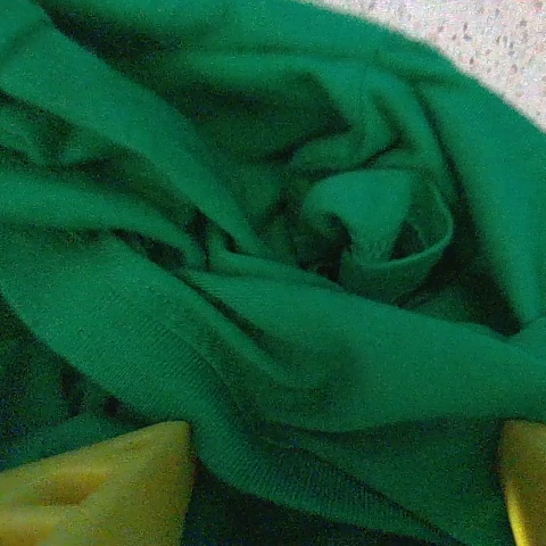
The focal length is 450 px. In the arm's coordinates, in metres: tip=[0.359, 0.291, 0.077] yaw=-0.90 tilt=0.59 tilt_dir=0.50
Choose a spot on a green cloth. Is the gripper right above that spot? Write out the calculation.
Green cloth: pixel (381, 261)
Going straight down, the gripper lands at: (346, 443)
Offset right in the image: about 0.009 m
Offset up in the image: about 0.039 m
Image right, in the arm's axes = (cos(yaw), sin(yaw)) = (cos(-0.90), sin(-0.90)) = (0.622, -0.783)
Image up, in the arm's axes = (-sin(yaw), cos(yaw)) = (0.783, 0.622)
Move = offset right * image right + offset up * image up = 0.009 * (0.622, -0.783) + 0.039 * (0.783, 0.622) = (0.036, 0.017) m
New position = tip + move = (0.359, 0.291) + (0.036, 0.017) = (0.395, 0.308) m
Length of the move = sqrt(0.036^2 + 0.017^2) = 0.040 m
Lined up (within 0.02 m)? 0.040 >= 0.02, so no
